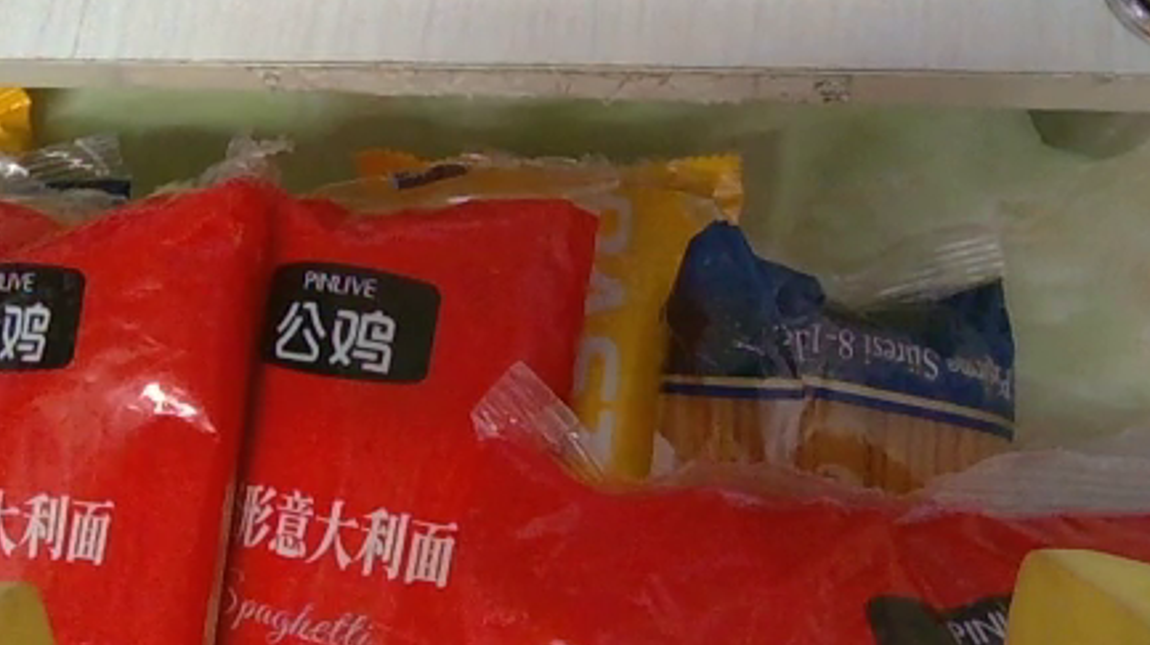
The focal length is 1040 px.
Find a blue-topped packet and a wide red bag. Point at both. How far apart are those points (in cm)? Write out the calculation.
Blue-topped packet: at (885, 394), depth ≈ 19.1 cm
Wide red bag: at (70, 420), depth ≈ 19.3 cm
Offset in the image plane ≈ 15.2 cm
Depth offset = 19.3 − 19.1 = 0.2 cm
Distance = √(offset in the image plane² + depth offset²) = √(15.2² + 0.2²) = 15.2 cm
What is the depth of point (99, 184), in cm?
24.8
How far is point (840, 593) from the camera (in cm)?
15.1
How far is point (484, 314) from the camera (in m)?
0.20
